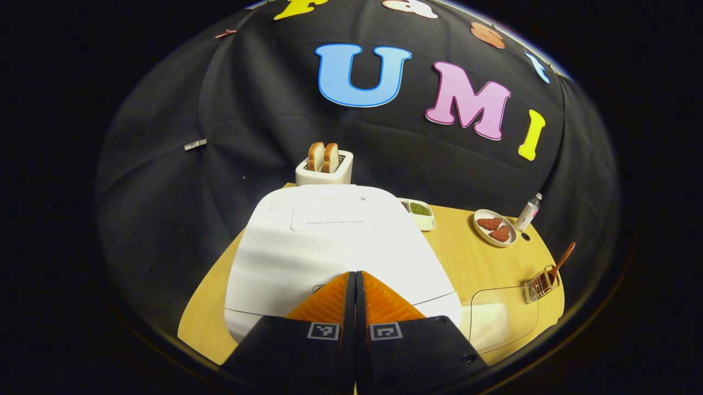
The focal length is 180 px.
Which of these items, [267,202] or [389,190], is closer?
[267,202]

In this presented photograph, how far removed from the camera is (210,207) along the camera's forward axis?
2.061ft

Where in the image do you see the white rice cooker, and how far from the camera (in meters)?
(335, 241), 0.201 meters

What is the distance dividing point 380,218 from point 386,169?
431 mm

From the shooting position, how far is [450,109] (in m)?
0.468

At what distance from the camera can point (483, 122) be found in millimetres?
459

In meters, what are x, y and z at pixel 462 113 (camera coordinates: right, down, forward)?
(0.399, -0.363, 0.463)

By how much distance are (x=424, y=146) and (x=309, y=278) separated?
23.48 inches

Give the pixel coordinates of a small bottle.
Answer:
(528, 211)

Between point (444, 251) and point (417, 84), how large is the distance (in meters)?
0.609

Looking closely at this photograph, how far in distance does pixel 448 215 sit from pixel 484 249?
0.206 meters

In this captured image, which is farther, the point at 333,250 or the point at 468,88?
the point at 468,88

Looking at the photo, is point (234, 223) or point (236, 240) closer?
point (236, 240)

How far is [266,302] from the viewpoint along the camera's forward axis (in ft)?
0.405

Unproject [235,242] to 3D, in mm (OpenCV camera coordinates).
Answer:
(-314, 125, 387)

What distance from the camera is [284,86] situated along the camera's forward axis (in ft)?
1.540

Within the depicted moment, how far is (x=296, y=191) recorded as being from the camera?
0.944 ft

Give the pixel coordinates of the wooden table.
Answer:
[467,258]

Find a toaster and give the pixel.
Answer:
[324,167]

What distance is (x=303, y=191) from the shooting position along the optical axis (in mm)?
289

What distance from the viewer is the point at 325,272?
6.42 inches
